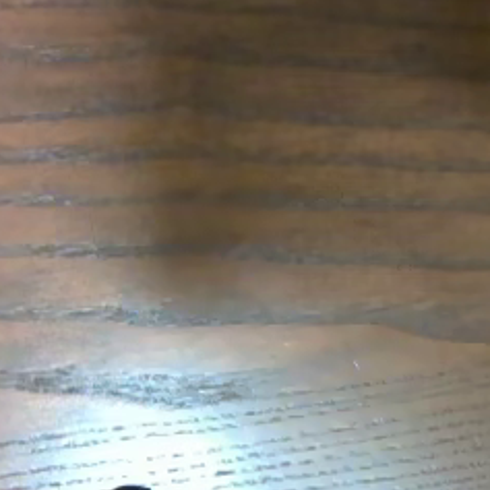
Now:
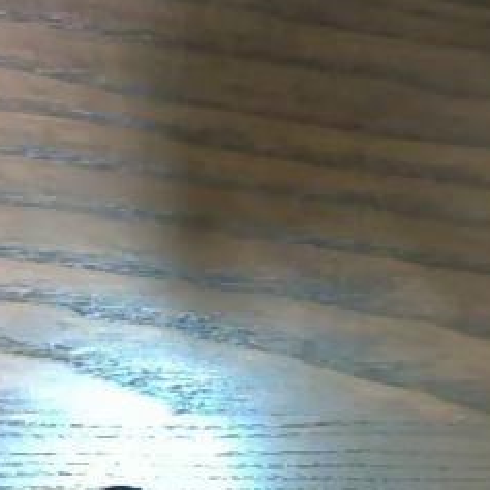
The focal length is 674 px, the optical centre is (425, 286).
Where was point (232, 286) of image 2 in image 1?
out of view
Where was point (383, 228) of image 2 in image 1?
[7, 224]
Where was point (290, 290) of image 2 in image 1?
out of view
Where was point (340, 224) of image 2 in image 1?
out of view
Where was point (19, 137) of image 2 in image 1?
out of view
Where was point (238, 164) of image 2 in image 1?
out of view
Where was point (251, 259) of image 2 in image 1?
out of view
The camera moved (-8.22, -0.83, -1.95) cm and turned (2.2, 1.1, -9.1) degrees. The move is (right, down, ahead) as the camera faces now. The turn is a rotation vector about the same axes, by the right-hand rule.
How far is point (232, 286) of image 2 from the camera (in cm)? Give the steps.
Same point in image 1: out of view, so can't triangulate
Estimated depth ≈ 16.0 cm
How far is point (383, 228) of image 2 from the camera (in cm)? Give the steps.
Same point in image 1: (7, 224)
Lens distortion: small
Corrected for the turn = (7, 224) rotated by (-2.2, -1.1, 9.1) degrees = (4, 183)
Shift in x = 4 - 383 = -379 px
Pixels from centre = 4 - 425 = -421 px
Depth = (focal length * move right - pixels from centre * move ahead) / shift = (674 * (-8.22) - (-421) * (-1.95)) / (-379) = (-5540.28 - 820.95) / (-379) = -6361.23 / (-379) = 16.8 cm
